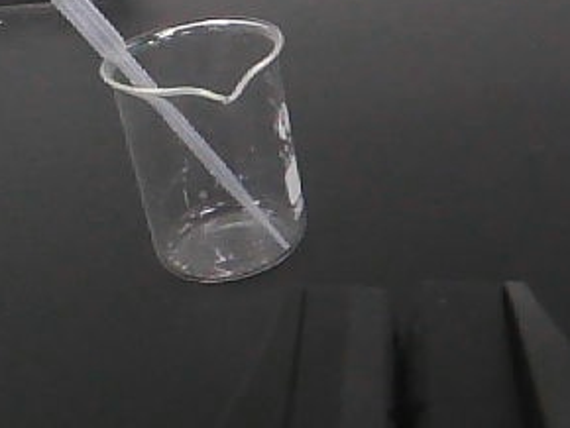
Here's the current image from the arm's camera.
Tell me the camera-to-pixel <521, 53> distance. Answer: Approximately 59.7 cm
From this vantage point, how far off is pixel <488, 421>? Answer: Approximately 9.3 cm
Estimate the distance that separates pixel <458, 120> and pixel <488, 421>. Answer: Approximately 45.3 cm
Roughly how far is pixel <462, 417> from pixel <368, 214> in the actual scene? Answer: Approximately 37.3 cm
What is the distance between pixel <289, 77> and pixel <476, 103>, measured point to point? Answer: Approximately 13.0 cm
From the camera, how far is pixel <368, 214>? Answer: Approximately 46.5 cm
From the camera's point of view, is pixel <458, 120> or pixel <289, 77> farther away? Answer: Pixel <289, 77>
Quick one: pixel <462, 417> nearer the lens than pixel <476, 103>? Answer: Yes
